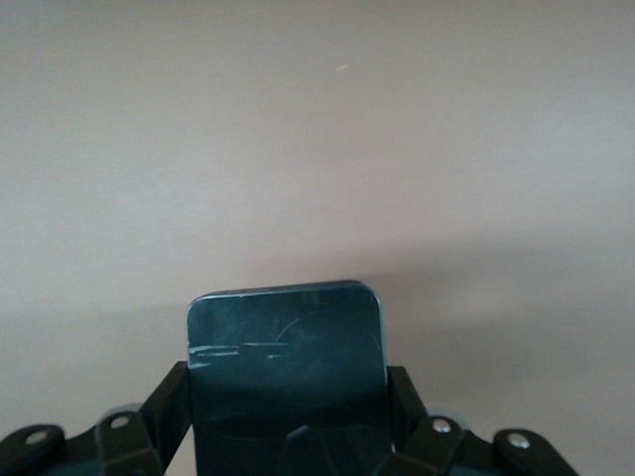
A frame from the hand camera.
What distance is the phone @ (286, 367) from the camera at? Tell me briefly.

The phone @ (286, 367) appears at a camera distance of 0.144 metres.

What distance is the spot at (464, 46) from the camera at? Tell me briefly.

The spot at (464, 46) appears at a camera distance of 0.256 metres.

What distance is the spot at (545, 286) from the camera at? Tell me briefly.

The spot at (545, 286) appears at a camera distance of 0.258 metres.

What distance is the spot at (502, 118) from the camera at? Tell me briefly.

The spot at (502, 118) appears at a camera distance of 0.257 metres.

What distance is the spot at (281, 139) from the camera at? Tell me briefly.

The spot at (281, 139) appears at a camera distance of 0.257 metres.

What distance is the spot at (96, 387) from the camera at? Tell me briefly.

The spot at (96, 387) appears at a camera distance of 0.258 metres.

